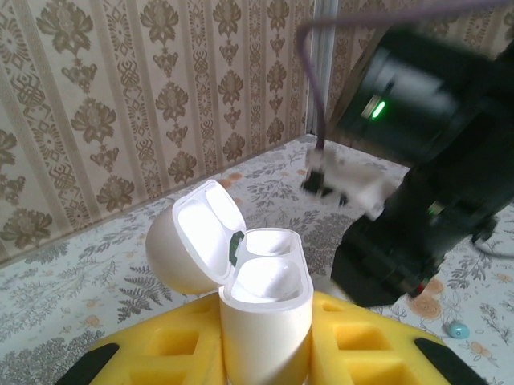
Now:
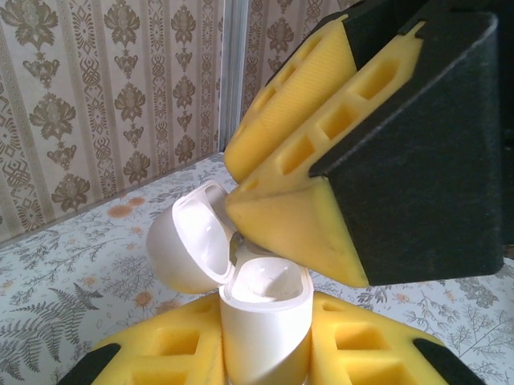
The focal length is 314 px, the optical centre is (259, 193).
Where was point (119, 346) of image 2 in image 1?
on the gripper
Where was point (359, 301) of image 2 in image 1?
[452, 276]
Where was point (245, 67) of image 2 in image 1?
[334, 49]
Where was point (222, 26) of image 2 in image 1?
[313, 10]
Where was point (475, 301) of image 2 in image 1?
out of view
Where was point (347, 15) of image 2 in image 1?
out of view
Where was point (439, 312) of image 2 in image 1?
out of view
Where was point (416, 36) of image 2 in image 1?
out of view
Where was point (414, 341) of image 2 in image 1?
on the gripper
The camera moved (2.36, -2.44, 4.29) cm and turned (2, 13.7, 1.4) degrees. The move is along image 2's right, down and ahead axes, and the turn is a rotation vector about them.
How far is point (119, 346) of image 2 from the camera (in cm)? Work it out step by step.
Match in image 1: it moves with the camera, so can't triangulate
Estimated depth ≈ 6.3 cm
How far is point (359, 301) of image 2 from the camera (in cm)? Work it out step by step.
Match in image 1: (452, 276)
Lens distortion: small
With the camera's turn undone = (452, 276) rotated by (-2, -13.7, -1.4) degrees = (363, 275)
Shift in y = 275 − 301 = -26 px
Pixels from centre = 275 − 193 = 82 px
Depth = (focal length × move down − pixels from centre × move ahead) / shift = (314 × (-2.44) − 82 × 4.29) / (-26) = (-766.16 − 351.78) / (-26) = -1117.94 / (-26) = 43.0 cm
